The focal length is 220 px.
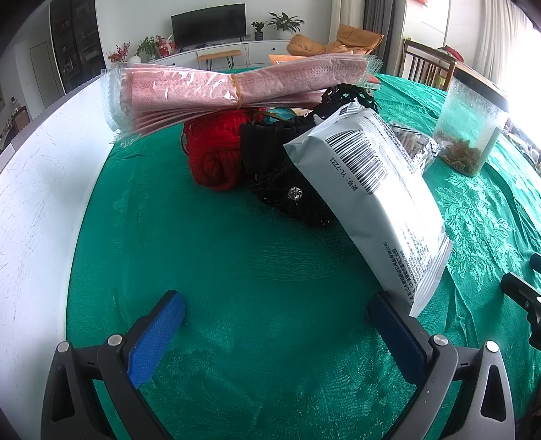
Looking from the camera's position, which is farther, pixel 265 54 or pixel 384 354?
pixel 265 54

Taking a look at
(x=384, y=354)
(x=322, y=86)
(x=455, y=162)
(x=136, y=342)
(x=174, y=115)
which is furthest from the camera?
(x=455, y=162)

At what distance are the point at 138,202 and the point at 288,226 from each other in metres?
0.127

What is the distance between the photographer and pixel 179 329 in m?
0.101

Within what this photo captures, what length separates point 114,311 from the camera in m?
0.104

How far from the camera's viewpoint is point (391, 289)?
9.7 cm

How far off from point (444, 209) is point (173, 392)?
23.9 cm

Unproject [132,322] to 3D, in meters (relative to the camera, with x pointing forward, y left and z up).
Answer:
(0.102, 0.083, -0.060)

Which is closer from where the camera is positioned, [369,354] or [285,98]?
[369,354]

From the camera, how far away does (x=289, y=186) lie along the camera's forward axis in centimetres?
12.5

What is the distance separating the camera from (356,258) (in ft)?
0.414

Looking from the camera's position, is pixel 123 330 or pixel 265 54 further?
pixel 265 54

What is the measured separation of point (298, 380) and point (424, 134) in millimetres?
238

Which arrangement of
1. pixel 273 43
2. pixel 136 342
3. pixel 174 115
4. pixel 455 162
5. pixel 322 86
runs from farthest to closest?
1. pixel 273 43
2. pixel 455 162
3. pixel 322 86
4. pixel 174 115
5. pixel 136 342

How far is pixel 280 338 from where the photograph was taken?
0.099 meters

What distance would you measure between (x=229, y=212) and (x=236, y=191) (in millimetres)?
21

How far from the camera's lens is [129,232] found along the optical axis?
14.3 centimetres

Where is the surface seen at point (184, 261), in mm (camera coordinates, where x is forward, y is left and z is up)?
(128, 54, -25)

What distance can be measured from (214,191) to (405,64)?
262.6 centimetres

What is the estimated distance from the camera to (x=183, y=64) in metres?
1.949

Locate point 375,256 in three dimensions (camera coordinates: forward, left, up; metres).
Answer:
(0.097, -0.051, -0.017)

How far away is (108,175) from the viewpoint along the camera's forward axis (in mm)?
192

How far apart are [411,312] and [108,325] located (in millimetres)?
179
